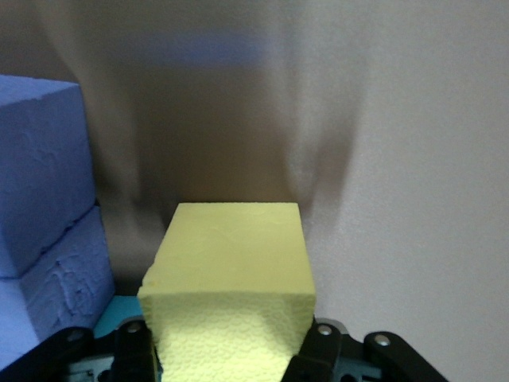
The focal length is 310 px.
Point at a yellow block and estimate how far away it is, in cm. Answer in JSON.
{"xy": [227, 292], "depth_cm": 10.1}
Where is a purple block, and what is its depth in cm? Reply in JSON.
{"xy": [46, 179], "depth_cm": 11.7}
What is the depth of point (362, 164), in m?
0.145
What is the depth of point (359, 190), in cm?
15.1
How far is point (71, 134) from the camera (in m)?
0.130
